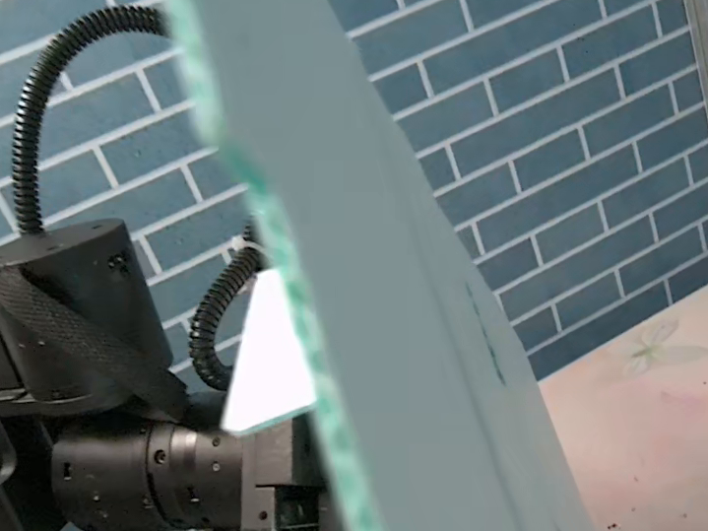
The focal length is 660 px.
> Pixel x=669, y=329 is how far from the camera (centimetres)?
68.3
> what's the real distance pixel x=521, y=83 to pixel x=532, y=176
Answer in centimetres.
9.3
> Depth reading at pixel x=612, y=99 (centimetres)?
76.2
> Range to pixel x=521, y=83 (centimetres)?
73.5
